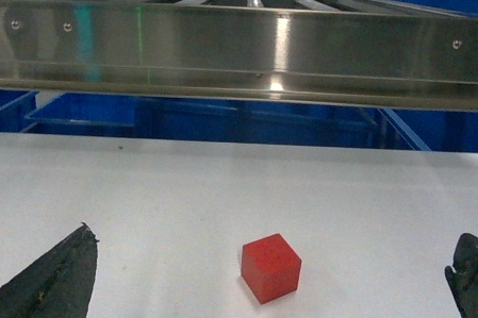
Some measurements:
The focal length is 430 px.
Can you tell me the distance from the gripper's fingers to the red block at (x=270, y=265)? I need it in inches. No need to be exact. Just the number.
9
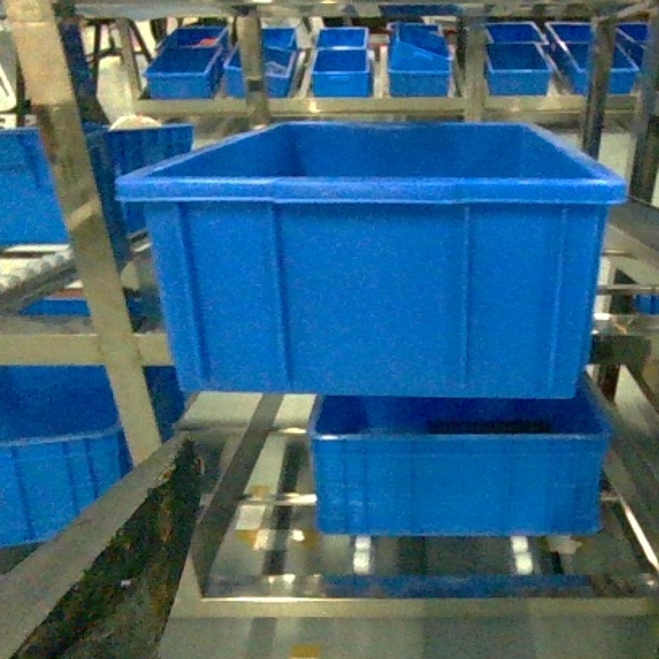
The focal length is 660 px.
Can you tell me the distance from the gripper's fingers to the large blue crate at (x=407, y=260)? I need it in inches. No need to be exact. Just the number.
14
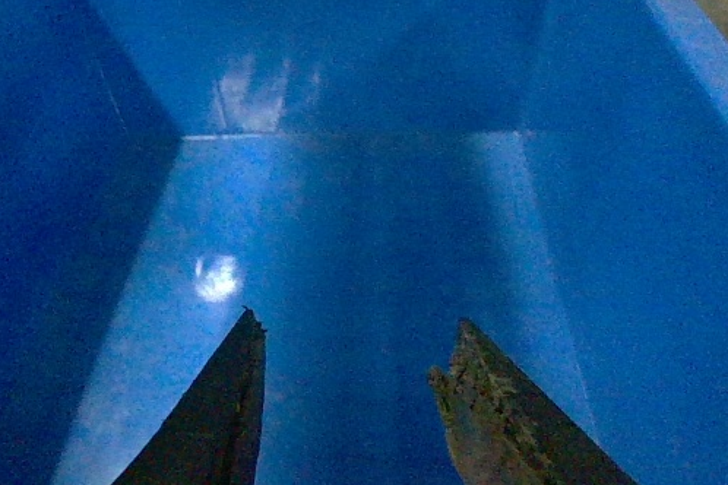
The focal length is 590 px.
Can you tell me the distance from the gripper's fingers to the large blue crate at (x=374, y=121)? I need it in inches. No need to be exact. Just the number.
15
